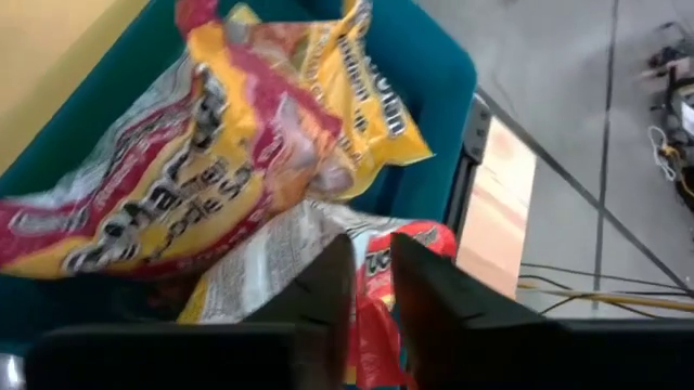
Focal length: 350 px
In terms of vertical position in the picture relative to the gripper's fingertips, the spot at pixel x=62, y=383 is further down.
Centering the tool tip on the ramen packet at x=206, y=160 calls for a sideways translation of 0.06 meters to the left.
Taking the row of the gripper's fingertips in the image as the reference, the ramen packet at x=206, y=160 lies above it.
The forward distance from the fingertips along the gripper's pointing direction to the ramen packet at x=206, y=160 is 0.02 meters.
